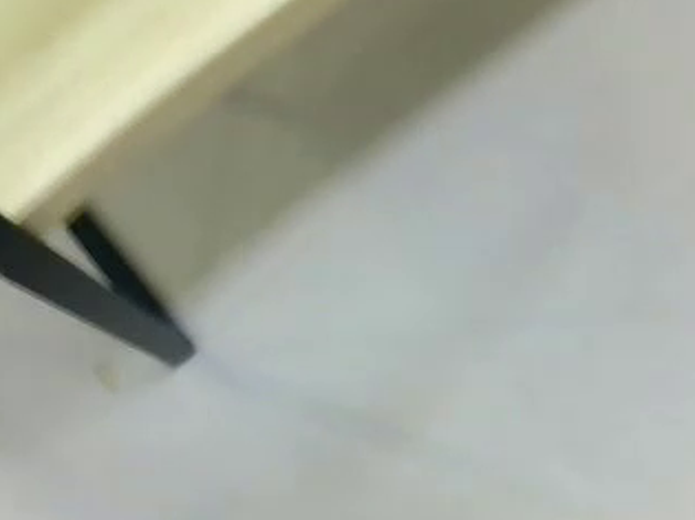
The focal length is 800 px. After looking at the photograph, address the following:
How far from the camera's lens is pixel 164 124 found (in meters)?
0.15

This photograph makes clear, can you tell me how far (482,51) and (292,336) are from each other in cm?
14.2

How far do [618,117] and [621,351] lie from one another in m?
0.10

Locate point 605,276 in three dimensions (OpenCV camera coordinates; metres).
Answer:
(0.101, 0.005, 0.302)

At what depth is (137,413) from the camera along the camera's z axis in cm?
29.1

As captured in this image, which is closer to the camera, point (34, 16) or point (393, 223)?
point (34, 16)

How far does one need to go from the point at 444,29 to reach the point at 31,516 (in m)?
0.26

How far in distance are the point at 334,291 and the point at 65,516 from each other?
0.14 metres

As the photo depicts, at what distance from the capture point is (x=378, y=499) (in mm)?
283

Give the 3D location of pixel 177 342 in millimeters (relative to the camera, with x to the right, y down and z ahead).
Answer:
(-59, 28, 273)

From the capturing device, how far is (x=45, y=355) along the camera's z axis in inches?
11.67

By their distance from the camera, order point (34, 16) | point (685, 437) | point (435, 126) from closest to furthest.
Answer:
1. point (34, 16)
2. point (685, 437)
3. point (435, 126)

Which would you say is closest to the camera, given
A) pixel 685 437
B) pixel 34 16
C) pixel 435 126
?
pixel 34 16

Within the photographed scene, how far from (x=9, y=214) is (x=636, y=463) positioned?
0.794ft

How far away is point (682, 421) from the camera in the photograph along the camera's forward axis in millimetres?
289

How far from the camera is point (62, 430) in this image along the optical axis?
289 millimetres

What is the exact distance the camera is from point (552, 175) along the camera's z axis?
1.023 ft

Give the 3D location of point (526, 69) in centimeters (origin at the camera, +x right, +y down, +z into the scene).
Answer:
(7.5, -8.0, 32.3)

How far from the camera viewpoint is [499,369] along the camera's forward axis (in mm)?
294

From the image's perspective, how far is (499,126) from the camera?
1.040ft

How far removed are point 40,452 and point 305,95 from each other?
0.18 meters

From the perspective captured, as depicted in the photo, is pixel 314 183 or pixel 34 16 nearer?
pixel 34 16
